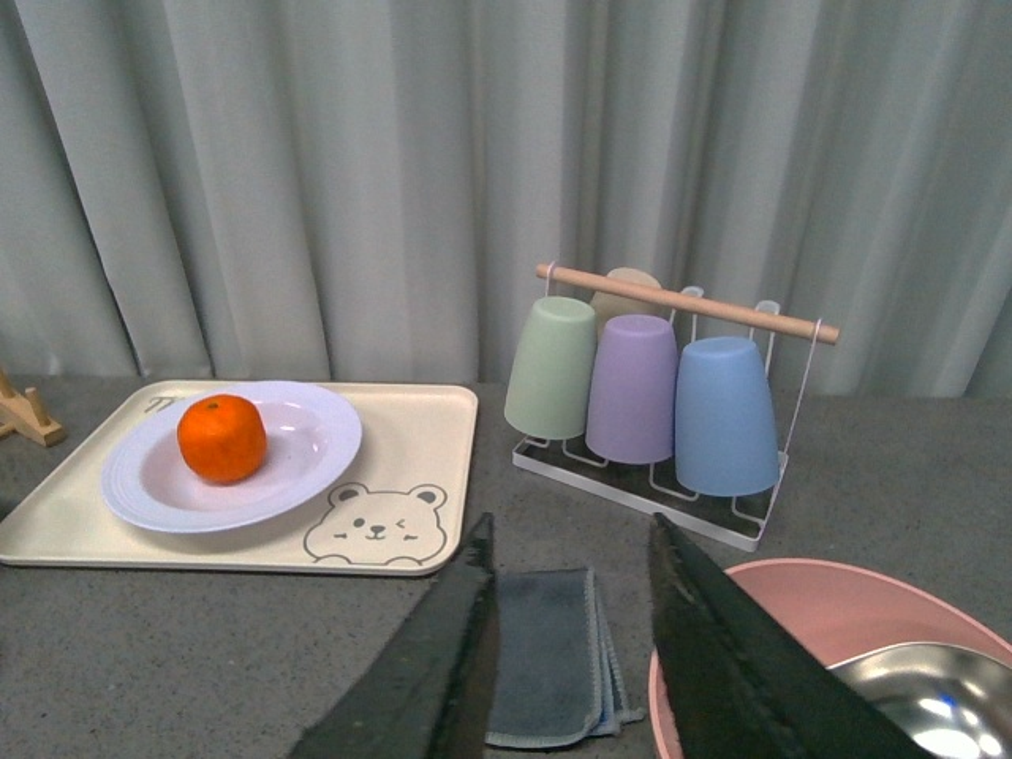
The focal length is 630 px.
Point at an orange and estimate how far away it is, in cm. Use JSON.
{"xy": [219, 434], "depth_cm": 54.3}
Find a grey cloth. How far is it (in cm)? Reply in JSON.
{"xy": [560, 688], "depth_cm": 39.5}
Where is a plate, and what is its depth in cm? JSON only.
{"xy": [152, 490], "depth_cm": 54.0}
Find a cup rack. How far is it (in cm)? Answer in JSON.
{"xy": [736, 521], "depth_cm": 53.0}
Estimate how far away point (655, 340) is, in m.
0.487
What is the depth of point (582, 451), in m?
0.606
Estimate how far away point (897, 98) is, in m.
0.589
